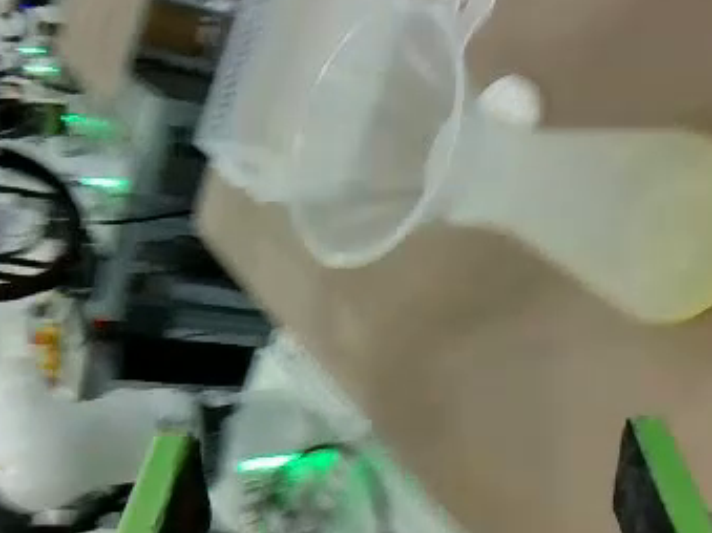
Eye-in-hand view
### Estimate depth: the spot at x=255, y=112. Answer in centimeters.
Approx. 82.2 centimeters

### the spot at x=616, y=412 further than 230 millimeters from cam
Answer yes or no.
Yes

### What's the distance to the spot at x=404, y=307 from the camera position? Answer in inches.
Approx. 23.4 inches

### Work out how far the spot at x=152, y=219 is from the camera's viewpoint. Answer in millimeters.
Approx. 1859 millimeters

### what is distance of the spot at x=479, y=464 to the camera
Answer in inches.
Approx. 19.6 inches

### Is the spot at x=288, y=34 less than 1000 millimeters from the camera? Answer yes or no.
Yes

